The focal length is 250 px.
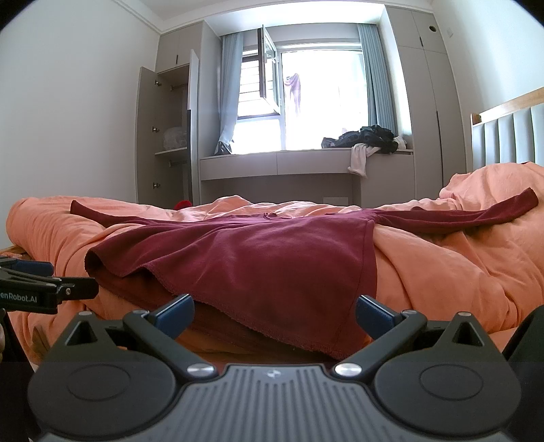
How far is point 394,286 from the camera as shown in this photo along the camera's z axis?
0.26 m

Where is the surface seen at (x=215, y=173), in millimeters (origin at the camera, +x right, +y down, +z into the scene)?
(-519, -545, 2120)

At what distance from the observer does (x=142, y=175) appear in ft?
6.77

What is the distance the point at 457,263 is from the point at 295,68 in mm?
3066

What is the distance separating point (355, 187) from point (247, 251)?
6.850ft

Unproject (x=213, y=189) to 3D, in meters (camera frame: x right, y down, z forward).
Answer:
(-0.589, -0.444, 2.360)

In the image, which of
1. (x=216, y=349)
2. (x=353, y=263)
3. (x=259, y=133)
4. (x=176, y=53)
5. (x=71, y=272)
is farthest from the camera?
(x=259, y=133)

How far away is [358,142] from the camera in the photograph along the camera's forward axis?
6.154 feet

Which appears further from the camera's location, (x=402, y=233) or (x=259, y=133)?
(x=259, y=133)

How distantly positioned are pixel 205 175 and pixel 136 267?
2.03m

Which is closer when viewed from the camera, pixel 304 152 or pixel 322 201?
pixel 304 152

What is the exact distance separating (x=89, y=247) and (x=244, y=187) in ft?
7.40

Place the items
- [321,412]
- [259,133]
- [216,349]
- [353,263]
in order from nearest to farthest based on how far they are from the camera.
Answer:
[321,412] < [216,349] < [353,263] < [259,133]

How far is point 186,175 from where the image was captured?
106.39 inches

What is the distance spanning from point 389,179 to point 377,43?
5.374 feet

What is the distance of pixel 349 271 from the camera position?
0.25m

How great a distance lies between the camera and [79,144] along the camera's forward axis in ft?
4.34

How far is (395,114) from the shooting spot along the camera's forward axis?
6.826ft

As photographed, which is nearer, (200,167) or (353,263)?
(353,263)

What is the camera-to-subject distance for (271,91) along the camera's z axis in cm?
226.2

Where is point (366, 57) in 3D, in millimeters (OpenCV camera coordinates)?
(969, -1896, 2070)

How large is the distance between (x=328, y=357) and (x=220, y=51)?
122.94 inches

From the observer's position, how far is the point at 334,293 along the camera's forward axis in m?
0.24
